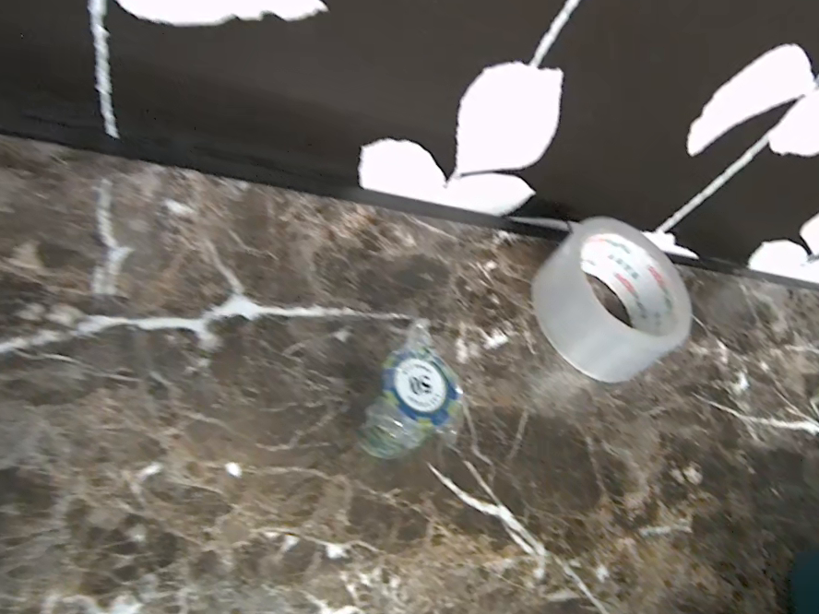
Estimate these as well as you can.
1. Determine the physical width of the translucent grey tape roll. I need it in metres. Round it. Leave out the unit.
0.09
